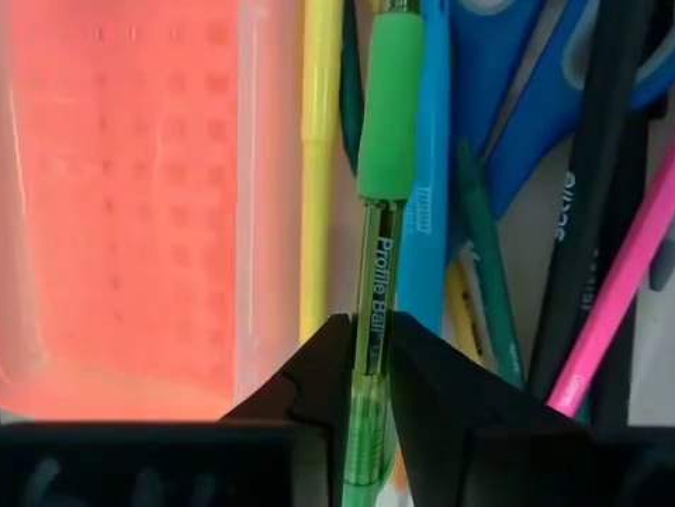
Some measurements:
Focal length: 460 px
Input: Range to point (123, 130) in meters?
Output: That's 0.182 metres.
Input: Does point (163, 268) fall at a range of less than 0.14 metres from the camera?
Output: no
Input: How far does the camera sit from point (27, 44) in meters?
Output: The depth is 0.184 metres.
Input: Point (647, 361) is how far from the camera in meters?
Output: It's about 0.136 metres away.
